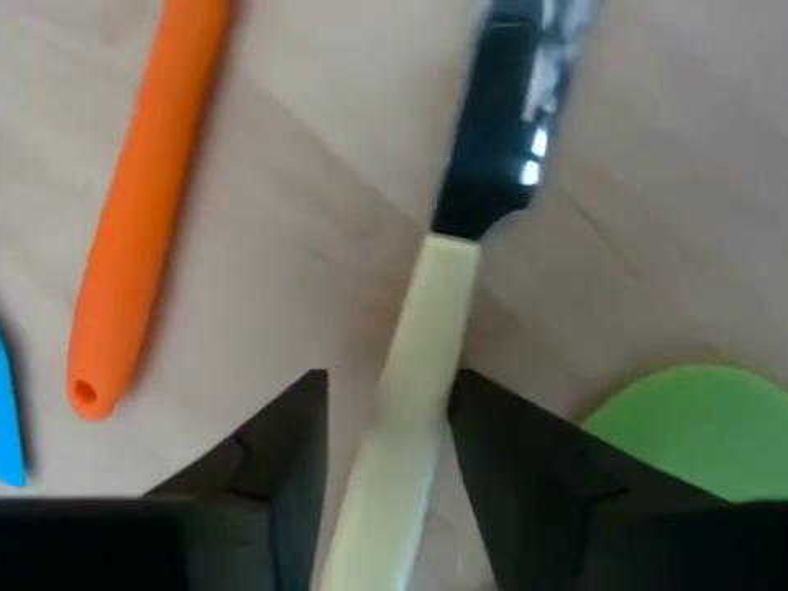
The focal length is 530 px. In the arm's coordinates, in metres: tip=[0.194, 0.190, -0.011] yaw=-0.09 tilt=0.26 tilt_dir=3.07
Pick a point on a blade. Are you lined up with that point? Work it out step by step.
Blade: pixel (534, 30)
Going straight down, the gripper lands at: (389, 389)
Gap right in the image ≈ 0.019 m
Gap up in the image ≈ 0.065 m
Image right, in the arm's axes = (cos(yaw), sin(yaw)) = (cos(-0.09), sin(-0.09)) = (0.996, -0.090)
Image up, in the arm's axes = (-sin(yaw), cos(yaw)) = (0.090, 0.996)
Move = gap right × image right + gap up × image up = 0.019 × (0.996, -0.090) + 0.065 × (0.090, 0.996) = (0.025, 0.063) m
New position = tip + move = (0.194, 0.190) + (0.025, 0.063) = (0.219, 0.253) m
Length of the move = √(0.025² + 0.063²) = 0.068 m
Lined up (within 0.02 m)? 0.068 ≥ 0.02, so no
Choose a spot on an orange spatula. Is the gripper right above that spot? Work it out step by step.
Orange spatula: pixel (135, 227)
Going straight down, the gripper lands at: (389, 389)
Gap right in the image ≈ -0.047 m
Gap up in the image ≈ 0.033 m
Image right, in the arm's axes = (cos(yaw), sin(yaw)) = (cos(-0.09), sin(-0.09)) = (0.996, -0.090)
Image up, in the arm's axes = (-sin(yaw), cos(yaw)) = (0.090, 0.996)
Move = gap right × image right + gap up × image up = -0.047 × (0.996, -0.090) + 0.033 × (0.090, 0.996) = (-0.044, 0.037) m
New position = tip + move = (0.194, 0.190) + (-0.044, 0.037) = (0.150, 0.227) m
Length of the move = √((-0.044)² + 0.037²) = 0.057 m
Lined up (within 0.02 m)? 0.057 ≥ 0.02, so no
